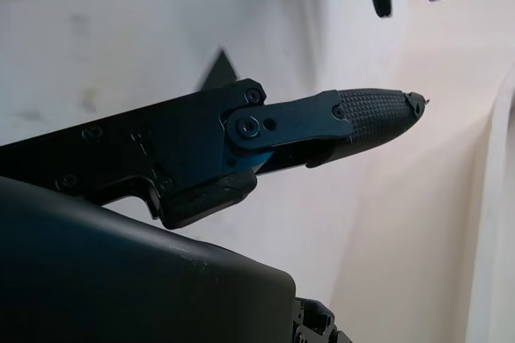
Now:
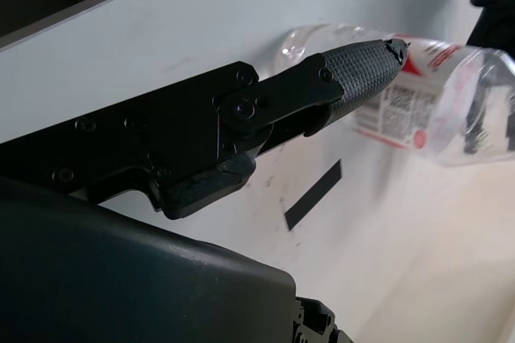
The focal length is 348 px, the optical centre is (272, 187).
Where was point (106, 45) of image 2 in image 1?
out of view
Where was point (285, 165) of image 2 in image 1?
[104, 73]
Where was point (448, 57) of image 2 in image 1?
out of view
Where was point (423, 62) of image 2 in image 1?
out of view
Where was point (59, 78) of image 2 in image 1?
out of view
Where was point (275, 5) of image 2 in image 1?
out of view
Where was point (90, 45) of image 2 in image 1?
out of view
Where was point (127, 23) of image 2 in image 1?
out of view
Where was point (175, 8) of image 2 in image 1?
out of view
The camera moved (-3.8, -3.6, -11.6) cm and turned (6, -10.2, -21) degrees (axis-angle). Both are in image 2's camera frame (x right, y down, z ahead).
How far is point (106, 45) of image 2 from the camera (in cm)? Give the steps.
In image 1: out of view, so can't triangulate
Depth by eye ≈ 15.0 cm
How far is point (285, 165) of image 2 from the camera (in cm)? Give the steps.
In image 1: (104, 73)
Lens distortion: small
With the camera's turn undone = (104, 73) rotated by (-6, 10.2, 21) degrees = (218, 80)
Disparity in y = 80 - 165 = -85 px
Pixels from centre = 80 - 187 = -107 px
Depth = (focal length · move down - pixels from centre · move ahead) / disparity = (348 · (-3.6) - (-107) · (-11.6)) / (-85) = (-1252.8 - 1241.2) / (-85) = -2494 / (-85) = 29.3 cm
